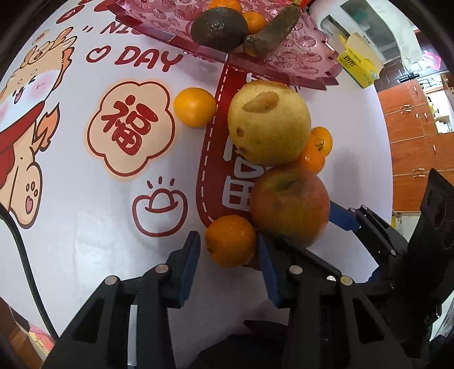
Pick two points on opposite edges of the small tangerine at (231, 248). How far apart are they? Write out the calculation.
Real span ≈ 3.7 cm
Endpoints: (228, 215), (233, 267)
Apparent span = sqrt((233 - 228)^2 + (267 - 215)^2) = 52 px
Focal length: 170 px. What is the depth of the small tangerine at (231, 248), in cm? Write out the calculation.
Distance = focal length * real span / apparent span = 170 * 3.7 / 52 = 12.1 cm
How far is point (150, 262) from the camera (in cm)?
12.6
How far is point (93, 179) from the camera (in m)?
0.112
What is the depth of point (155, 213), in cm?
13.1
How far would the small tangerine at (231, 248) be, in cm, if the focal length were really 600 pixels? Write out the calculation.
Distance = focal length * real span / apparent span = 600 * 3.7 / 52 = 42.7 cm
